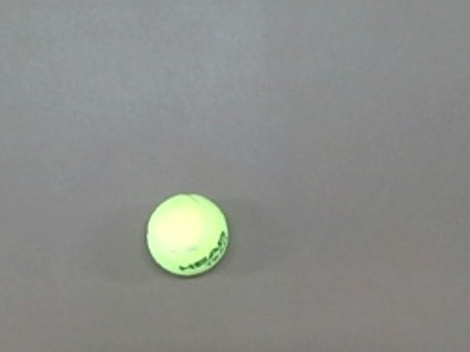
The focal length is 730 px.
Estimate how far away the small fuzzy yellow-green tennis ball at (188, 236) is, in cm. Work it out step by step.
True size ≈ 6.5 cm
Edges: (188, 194), (188, 275)
Size in the image = 275 - 194 = 81 px
Depth = focal length × true size / size in the image = 730 × 6.5 / 81 = 58.6 cm
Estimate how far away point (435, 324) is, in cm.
64.3
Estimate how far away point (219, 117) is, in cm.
61.7
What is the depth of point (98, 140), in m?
0.619
